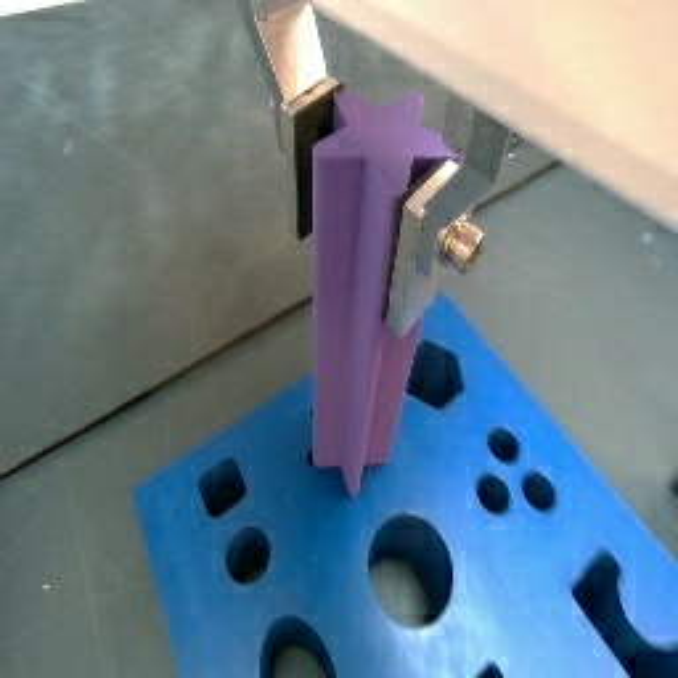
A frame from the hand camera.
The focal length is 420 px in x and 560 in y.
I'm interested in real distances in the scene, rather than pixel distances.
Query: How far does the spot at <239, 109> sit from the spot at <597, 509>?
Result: 314 millimetres.
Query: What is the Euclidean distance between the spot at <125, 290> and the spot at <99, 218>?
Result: 40 millimetres.
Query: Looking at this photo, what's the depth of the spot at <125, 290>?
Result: 295 millimetres.
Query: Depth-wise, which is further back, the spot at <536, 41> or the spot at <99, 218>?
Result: The spot at <99, 218>.
